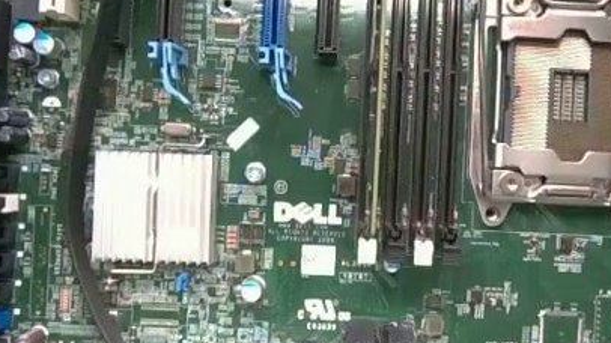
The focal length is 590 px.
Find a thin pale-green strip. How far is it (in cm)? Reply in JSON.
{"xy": [378, 65], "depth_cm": 23.0}
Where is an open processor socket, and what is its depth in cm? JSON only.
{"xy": [568, 86], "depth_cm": 23.2}
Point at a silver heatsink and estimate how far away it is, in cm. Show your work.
Position in the image: (155, 208)
Edge pixels: (94, 204), (216, 209)
Span in the image = sqrt((216 - 94)^2 + (209 - 204)^2) = 122 px
True span ≈ 4.6 cm
Depth = focal length * true span / span in the image = 590 * 4.6 / 122 = 22.2 cm
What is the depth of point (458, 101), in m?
0.231
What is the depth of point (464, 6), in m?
0.232
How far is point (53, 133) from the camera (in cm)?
22.9
